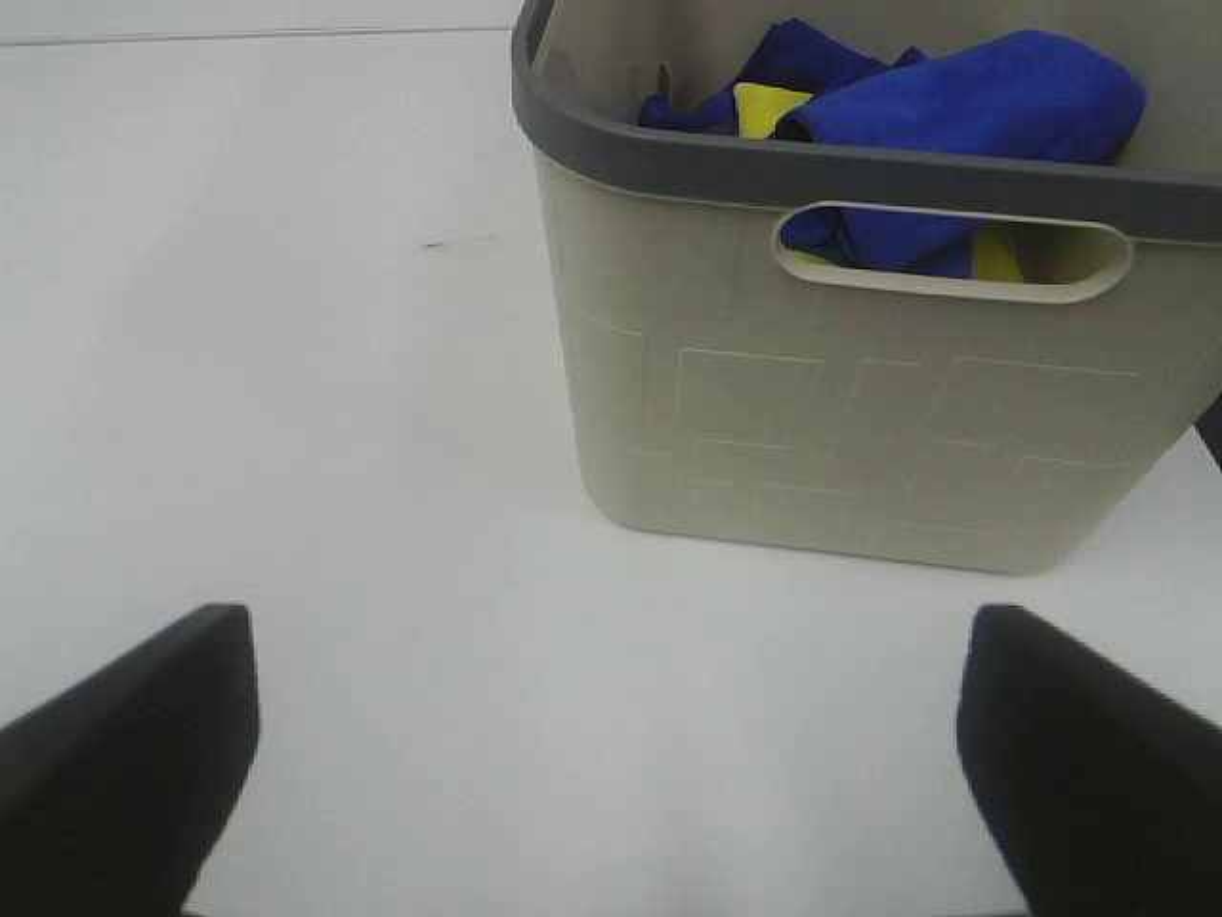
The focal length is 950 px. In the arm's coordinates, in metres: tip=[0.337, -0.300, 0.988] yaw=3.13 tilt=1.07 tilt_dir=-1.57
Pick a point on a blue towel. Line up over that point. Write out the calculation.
Blue towel: at (955, 106)
Where the gripper would land: below the image
Gap right in the image ~ 0.150 m
Gap up in the image ~ 0.314 m
Image right, in the arm's axes = (cos(yaw), sin(yaw)) = (cos(3.13), sin(3.13)) = (-1.000, 0.012)
Image up, in the arm's axes = (-sin(yaw), cos(yaw)) = (-0.012, -1.000)
Move = gap right * image right + gap up * image up = 0.150 * (-1.000, 0.012) + 0.314 * (-0.012, -1.000) = (-0.154, -0.312) m
New position = tip + move = (0.337, -0.300) + (-0.154, -0.312) = (0.183, -0.612) m
Length of the move = sqrt((-0.154)**2 + (-0.312)**2) = 0.348 m
Lined up already (within 0.02 m)? 0.348 >= 0.02, so no
